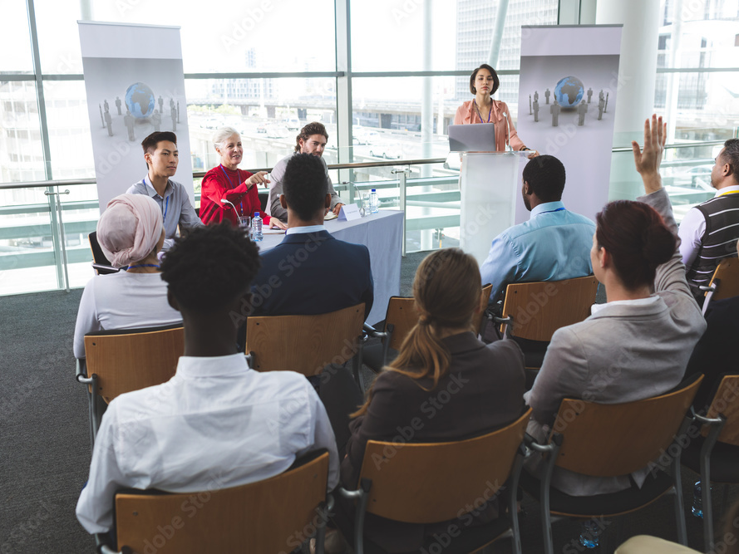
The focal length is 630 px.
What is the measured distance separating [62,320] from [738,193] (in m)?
4.51

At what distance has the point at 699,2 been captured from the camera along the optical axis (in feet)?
30.9

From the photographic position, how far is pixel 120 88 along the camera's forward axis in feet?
16.5

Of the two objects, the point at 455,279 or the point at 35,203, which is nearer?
the point at 455,279

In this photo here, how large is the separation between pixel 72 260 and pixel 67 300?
47cm

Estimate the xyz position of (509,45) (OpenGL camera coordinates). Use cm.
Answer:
(194, 323, -877)

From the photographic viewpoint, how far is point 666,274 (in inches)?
82.4

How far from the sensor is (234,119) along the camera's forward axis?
7.58 metres

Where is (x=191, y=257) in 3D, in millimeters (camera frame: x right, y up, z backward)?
(-395, 42, -1382)

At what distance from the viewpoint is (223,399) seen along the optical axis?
131 centimetres

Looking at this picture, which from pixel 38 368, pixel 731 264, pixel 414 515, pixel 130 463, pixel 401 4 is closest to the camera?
pixel 130 463

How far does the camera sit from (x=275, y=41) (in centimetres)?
749

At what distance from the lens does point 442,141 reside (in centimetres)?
843

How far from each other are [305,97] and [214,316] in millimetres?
6845

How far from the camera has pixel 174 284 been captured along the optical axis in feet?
4.49

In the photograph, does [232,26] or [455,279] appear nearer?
[455,279]

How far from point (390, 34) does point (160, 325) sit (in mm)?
6582

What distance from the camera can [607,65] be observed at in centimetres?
603

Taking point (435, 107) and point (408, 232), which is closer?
point (408, 232)

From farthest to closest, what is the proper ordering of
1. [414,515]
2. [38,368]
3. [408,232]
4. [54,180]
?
[408,232], [54,180], [38,368], [414,515]

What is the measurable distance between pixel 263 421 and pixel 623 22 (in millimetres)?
7773

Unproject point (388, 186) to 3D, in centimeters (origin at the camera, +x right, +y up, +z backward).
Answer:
(20, 94, -649)

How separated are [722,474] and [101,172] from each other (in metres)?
4.73
